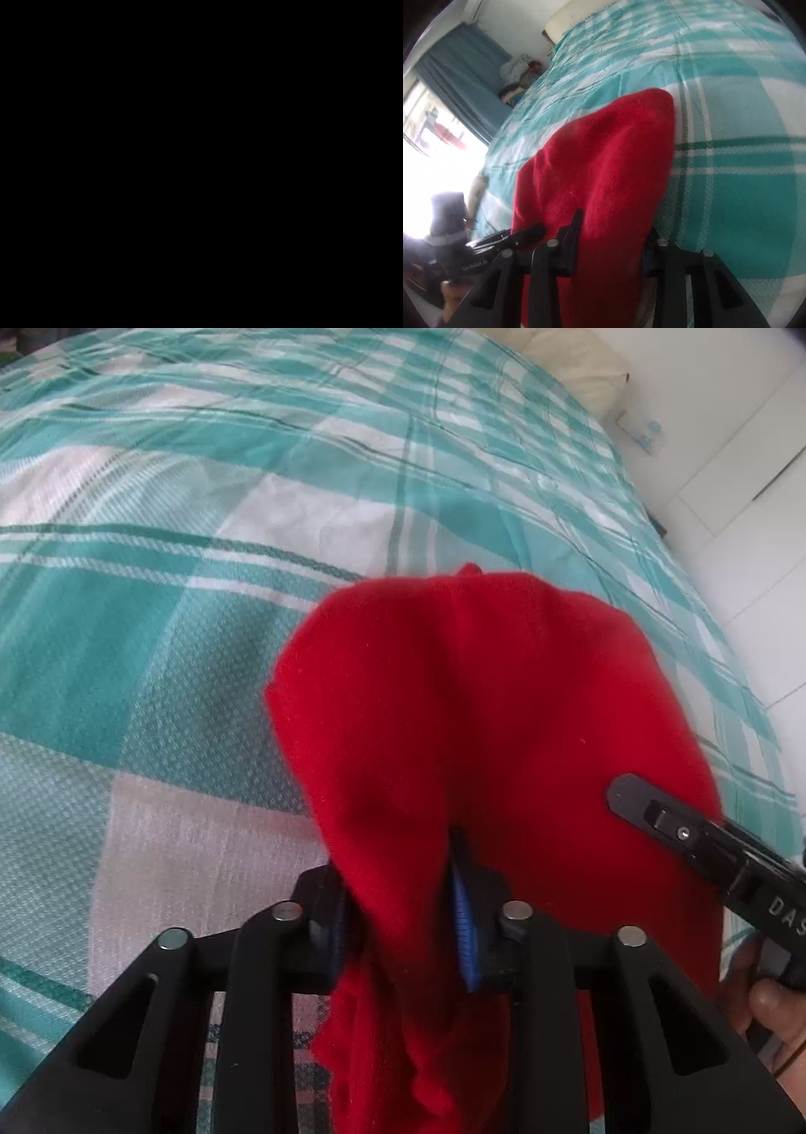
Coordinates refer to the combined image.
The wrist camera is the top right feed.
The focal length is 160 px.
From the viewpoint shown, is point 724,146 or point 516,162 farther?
point 516,162

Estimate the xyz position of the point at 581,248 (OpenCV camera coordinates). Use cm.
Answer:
(-1.4, 4.3, 8.2)

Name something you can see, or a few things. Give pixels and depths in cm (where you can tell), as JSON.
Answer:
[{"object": "bed cover", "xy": [730, 125], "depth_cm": 8.1}, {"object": "teal curtain", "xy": [461, 75]}, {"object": "red garment", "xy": [604, 161]}]

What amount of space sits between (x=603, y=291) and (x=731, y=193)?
0.093 m

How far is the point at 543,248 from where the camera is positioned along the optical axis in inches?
2.74

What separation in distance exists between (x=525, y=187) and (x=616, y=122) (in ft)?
0.391

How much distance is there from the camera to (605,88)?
214 mm

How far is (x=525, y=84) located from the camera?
158.2 cm

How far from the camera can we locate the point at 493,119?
1375 millimetres

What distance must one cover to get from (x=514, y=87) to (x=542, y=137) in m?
1.949

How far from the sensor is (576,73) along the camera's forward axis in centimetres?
44.3

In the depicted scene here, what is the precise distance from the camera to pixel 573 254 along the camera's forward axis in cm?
7.4

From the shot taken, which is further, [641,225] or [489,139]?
[489,139]

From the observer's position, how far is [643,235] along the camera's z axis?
8.1 cm

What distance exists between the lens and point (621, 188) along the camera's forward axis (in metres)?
0.090

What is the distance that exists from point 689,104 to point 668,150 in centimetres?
5.6

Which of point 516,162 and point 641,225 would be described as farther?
point 516,162

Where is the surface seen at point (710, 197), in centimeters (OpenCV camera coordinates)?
(6.4, 1.5, 7.8)
